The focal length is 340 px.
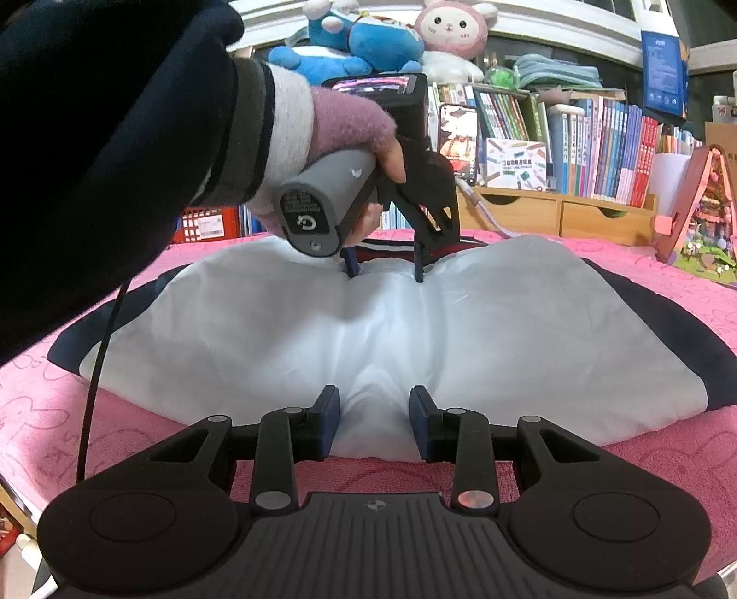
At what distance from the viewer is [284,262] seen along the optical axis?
0.264m

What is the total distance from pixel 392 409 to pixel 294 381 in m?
0.053

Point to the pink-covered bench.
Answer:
(644, 286)

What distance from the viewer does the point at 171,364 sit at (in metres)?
0.173

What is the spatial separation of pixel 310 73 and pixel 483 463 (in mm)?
663

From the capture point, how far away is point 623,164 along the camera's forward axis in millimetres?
530

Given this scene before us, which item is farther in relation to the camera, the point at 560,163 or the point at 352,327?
the point at 560,163

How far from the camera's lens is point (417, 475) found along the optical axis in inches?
5.23

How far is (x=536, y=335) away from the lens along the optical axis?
0.192 m

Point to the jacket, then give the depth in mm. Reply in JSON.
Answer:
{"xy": [285, 323], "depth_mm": 212}

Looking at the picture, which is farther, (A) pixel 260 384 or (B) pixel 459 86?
(B) pixel 459 86

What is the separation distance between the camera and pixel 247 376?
0.173 metres

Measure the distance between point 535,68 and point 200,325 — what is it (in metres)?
0.745

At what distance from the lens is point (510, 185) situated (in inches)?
21.96

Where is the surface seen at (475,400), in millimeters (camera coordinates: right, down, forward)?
(47, 40, 160)

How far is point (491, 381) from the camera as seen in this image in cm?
16.8

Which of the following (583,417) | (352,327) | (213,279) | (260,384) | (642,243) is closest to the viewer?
(583,417)

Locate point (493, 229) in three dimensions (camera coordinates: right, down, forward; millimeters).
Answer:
(201, -151, 567)

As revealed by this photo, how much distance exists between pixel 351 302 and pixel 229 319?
0.269ft
